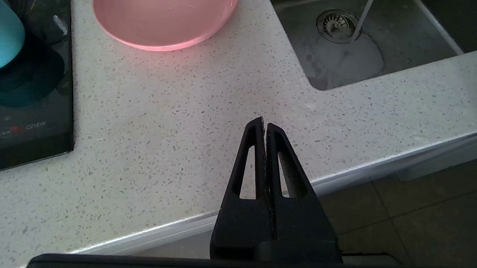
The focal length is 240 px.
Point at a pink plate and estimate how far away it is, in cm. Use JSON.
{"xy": [156, 25], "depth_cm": 33.5}
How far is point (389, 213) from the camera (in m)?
1.147
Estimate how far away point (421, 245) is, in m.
1.092
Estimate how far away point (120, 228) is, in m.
0.243
